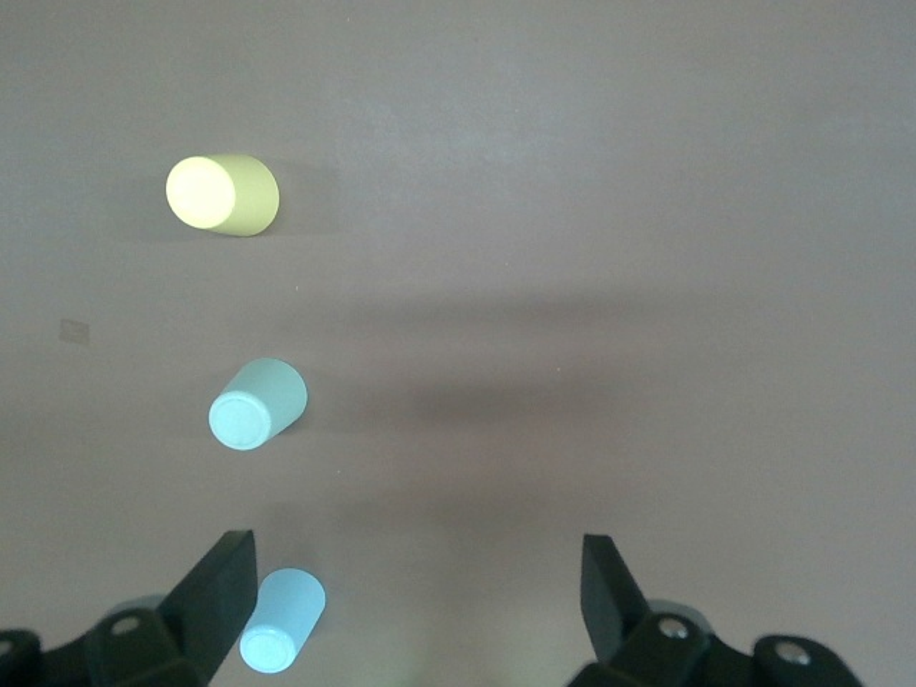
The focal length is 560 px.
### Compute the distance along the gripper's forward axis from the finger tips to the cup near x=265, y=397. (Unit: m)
Approximately 0.331 m.

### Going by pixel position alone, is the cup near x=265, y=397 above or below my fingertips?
Above.

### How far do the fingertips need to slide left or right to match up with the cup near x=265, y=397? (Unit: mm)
Left 161 mm.

